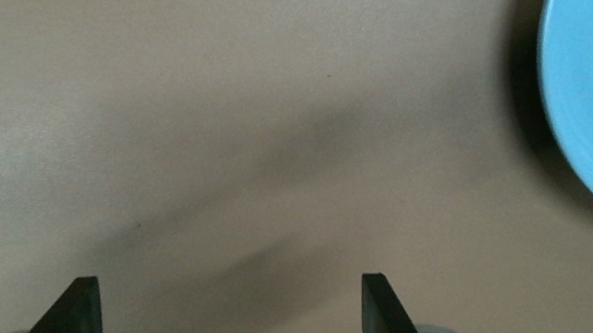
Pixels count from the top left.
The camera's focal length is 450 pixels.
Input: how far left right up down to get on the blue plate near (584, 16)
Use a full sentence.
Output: To line the gripper up with the blue plate, it should move 165mm to the right and 102mm up.
